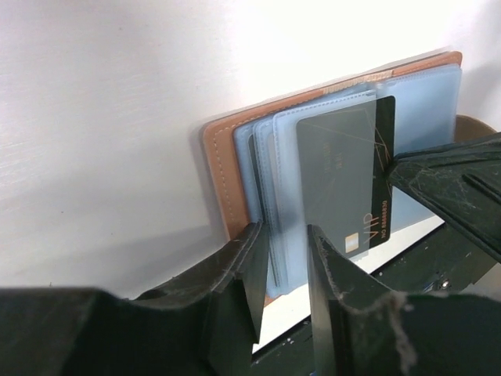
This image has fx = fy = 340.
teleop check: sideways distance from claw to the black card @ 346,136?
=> Right 2.7 centimetres
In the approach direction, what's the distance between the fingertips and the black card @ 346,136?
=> 3.7 centimetres
